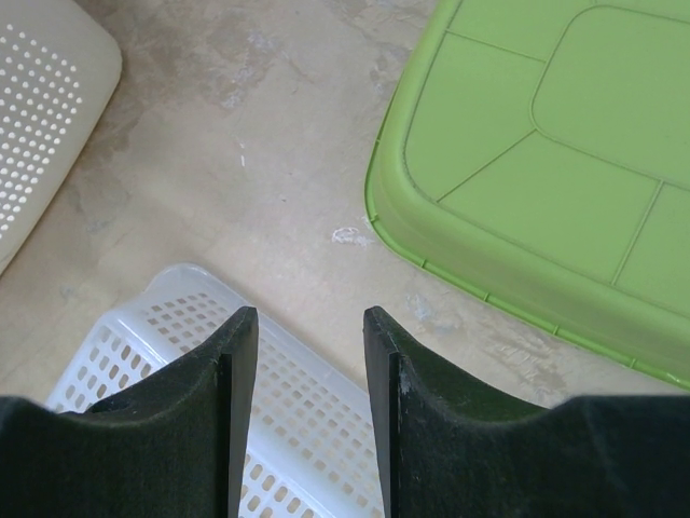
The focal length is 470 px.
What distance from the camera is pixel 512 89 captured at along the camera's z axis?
0.284 meters

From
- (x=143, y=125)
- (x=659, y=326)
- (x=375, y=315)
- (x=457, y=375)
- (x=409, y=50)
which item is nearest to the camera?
(x=457, y=375)

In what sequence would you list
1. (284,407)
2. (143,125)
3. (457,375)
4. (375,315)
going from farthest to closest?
(143,125), (284,407), (375,315), (457,375)

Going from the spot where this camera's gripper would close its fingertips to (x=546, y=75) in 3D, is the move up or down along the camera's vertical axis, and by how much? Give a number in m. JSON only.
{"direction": "up", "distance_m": 0.126}

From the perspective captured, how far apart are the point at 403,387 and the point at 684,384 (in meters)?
0.304

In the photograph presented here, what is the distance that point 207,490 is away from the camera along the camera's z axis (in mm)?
77

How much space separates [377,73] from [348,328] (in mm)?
208

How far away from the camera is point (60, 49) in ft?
1.147

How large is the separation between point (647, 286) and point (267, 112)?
0.305 m

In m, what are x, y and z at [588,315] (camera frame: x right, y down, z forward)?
(0.144, 0.034, 0.284)

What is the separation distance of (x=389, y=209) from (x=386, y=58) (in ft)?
0.487

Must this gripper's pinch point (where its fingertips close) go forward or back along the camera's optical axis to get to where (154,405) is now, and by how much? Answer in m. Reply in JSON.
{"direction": "back", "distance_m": 0.079}

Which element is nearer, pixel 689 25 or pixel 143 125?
pixel 689 25

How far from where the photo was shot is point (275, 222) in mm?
389

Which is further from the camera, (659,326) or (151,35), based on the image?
(151,35)

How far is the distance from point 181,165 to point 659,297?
367 millimetres

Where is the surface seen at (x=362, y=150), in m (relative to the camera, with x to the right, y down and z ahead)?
(0.014, -0.088, 0.381)

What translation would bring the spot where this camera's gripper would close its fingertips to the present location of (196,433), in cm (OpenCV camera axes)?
(-1.2, 0.9, -7.9)

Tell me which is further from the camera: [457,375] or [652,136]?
[652,136]

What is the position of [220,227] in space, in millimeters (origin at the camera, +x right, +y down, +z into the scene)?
(-108, -28, 399)

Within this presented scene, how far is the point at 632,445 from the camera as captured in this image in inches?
1.32

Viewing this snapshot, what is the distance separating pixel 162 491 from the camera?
59 millimetres

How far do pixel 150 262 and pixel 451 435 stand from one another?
398 mm

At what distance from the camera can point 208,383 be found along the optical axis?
8.4 cm

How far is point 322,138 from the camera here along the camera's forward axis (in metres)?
0.389

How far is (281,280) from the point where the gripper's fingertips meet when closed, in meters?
0.238

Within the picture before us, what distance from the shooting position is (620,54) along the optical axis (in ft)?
0.902
